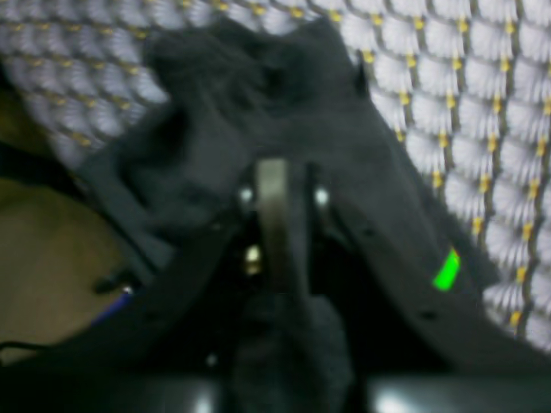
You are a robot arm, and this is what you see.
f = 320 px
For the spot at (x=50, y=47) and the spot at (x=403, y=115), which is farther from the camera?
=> The spot at (x=50, y=47).
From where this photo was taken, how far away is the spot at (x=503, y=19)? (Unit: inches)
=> Roughly 7.4 inches.
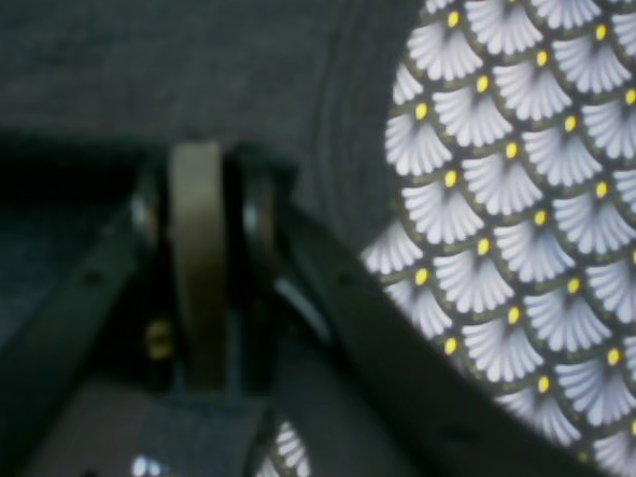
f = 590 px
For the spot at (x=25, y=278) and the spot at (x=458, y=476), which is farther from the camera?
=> The spot at (x=25, y=278).
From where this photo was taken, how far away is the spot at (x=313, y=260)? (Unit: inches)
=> Roughly 3.4 inches.
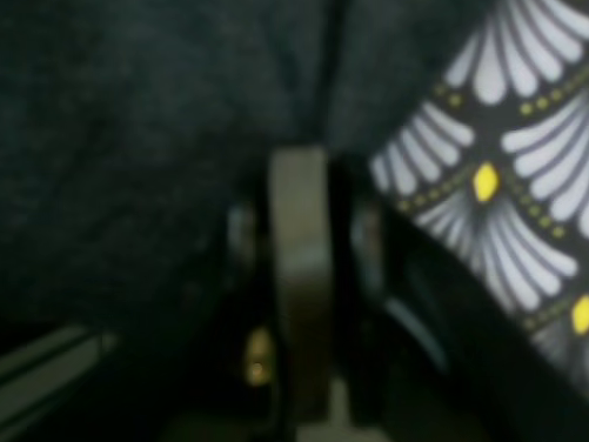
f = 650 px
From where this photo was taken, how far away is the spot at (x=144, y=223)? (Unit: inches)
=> Roughly 4.6 inches.
